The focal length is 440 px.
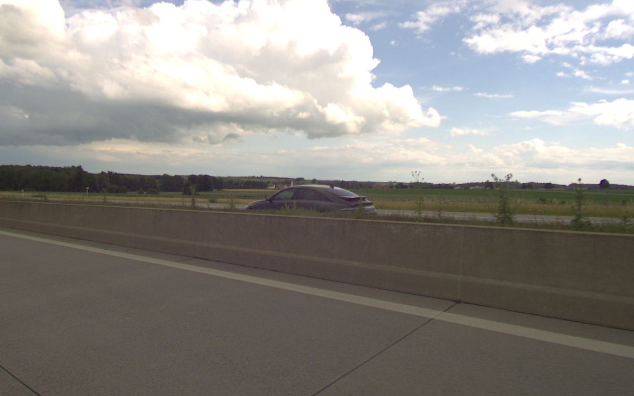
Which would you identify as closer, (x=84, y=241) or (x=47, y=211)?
(x=84, y=241)

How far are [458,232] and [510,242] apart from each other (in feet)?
1.95

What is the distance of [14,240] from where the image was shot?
11.4 meters

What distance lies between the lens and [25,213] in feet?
45.1

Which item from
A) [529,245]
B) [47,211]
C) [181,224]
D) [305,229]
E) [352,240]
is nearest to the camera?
[529,245]

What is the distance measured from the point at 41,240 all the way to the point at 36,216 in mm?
2569

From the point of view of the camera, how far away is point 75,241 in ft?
35.9

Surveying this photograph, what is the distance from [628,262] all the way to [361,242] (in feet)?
9.88

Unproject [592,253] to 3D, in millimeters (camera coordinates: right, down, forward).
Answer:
(2849, 557, 4917)

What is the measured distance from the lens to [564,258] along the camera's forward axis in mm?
5056

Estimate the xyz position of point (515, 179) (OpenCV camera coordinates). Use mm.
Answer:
(3043, -280, 7102)

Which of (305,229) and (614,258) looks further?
(305,229)

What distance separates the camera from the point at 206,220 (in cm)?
848

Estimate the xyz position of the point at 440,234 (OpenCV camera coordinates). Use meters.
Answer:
(1.56, 0.45, 5.80)

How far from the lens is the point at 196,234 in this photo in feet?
28.1

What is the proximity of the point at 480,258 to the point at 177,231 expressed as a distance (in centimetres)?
596

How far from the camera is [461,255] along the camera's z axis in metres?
5.60

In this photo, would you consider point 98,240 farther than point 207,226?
Yes

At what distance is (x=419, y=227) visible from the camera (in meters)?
5.97

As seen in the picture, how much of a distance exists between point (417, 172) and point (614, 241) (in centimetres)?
323

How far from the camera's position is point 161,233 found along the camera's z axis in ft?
30.4

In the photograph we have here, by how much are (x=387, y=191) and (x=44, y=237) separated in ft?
32.1

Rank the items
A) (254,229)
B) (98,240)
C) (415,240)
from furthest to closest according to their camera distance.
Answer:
(98,240)
(254,229)
(415,240)
